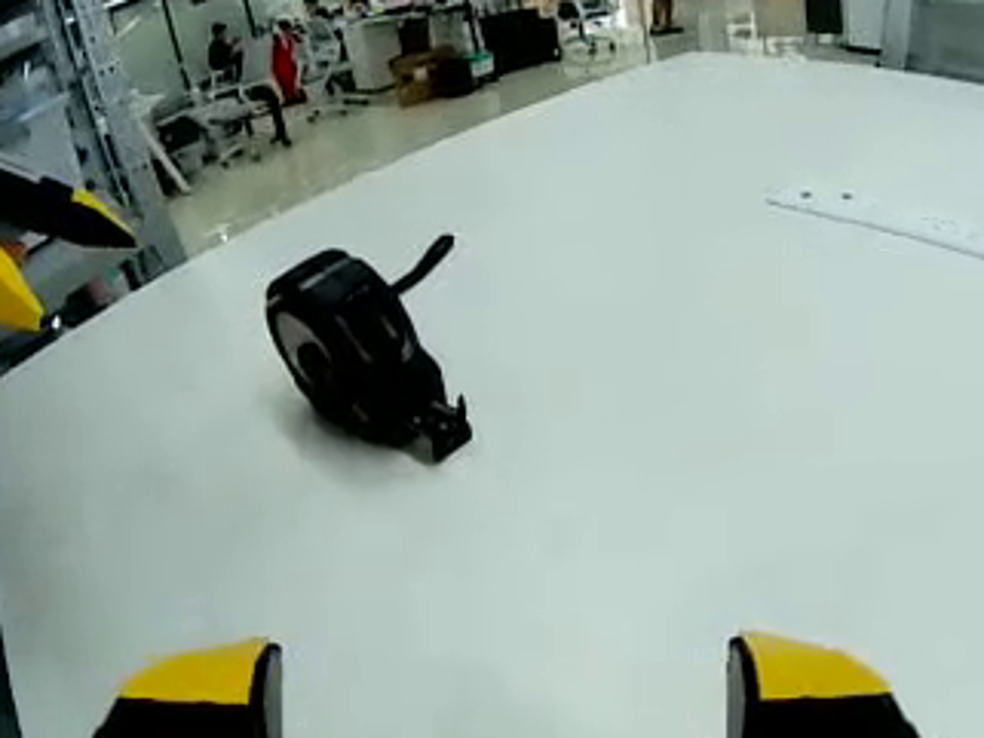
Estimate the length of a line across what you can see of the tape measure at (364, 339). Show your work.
Real span: about 9.0 cm
Edge pixels: (356, 258), (375, 443)
Span in pixels = sqrt((375 - 356)^2 + (443 - 258)^2) = 186 px
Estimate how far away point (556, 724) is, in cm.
18.2
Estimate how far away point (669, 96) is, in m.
0.787
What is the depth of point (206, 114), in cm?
424.0
